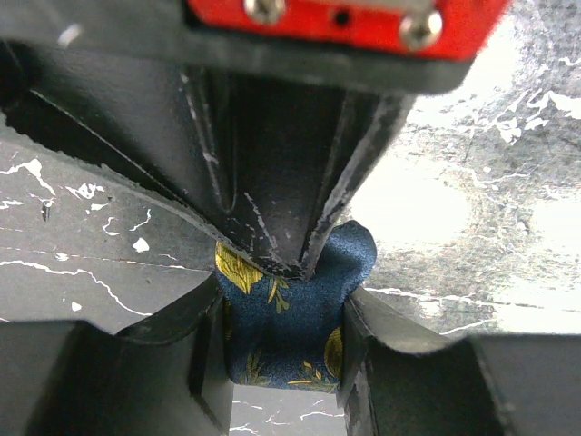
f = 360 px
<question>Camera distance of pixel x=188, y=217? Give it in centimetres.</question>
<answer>8.0 cm.</answer>
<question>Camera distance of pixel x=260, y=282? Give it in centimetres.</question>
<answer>10.2 cm.</answer>
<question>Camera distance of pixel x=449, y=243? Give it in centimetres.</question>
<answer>14.9 cm.</answer>
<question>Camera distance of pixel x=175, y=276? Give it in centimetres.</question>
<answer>15.6 cm.</answer>
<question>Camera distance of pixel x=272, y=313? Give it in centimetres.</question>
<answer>10.3 cm.</answer>
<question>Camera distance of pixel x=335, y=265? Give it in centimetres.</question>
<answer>10.4 cm.</answer>
